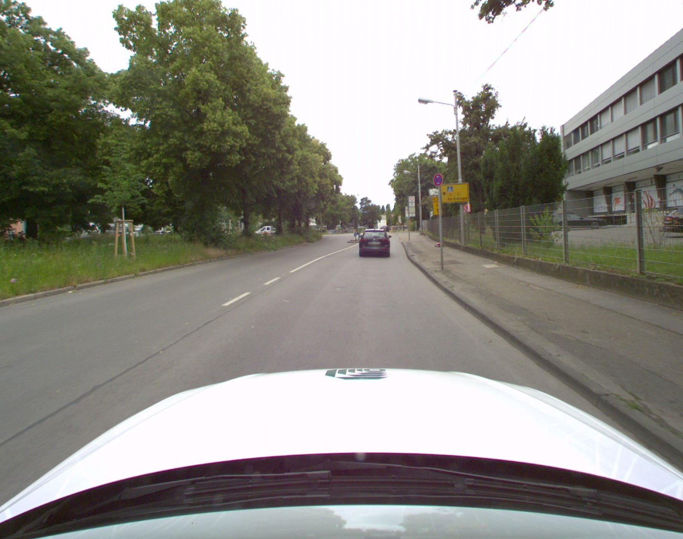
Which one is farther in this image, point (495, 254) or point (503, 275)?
point (495, 254)

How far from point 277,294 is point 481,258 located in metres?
9.54

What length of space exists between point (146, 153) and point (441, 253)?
1606 cm

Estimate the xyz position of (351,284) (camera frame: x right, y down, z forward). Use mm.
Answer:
(291, 391, 10298)

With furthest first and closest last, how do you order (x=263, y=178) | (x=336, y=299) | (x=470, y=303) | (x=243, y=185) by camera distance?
(x=263, y=178) > (x=243, y=185) > (x=336, y=299) > (x=470, y=303)

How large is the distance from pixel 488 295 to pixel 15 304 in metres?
10.0

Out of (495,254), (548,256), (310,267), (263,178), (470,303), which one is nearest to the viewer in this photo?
(470,303)

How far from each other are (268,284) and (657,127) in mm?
33201

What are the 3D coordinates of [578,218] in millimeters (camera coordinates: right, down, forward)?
(5465, -1147, 8271)

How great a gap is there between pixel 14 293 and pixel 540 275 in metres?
12.5

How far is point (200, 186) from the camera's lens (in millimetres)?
21200

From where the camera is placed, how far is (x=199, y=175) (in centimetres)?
2200

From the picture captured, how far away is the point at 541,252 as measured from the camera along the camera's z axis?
9996 millimetres

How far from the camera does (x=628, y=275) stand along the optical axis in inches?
258

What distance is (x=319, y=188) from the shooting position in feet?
139

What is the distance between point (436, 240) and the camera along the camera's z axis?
31.7 meters

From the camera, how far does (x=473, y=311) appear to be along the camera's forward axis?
6.75 m

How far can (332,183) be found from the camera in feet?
147

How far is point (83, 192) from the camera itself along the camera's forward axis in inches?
803

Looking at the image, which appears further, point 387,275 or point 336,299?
point 387,275

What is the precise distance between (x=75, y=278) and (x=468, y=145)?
64.0ft

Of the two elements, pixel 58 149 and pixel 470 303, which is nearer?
pixel 470 303

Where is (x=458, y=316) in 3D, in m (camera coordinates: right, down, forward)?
(2.07, 0.80, 6.54)
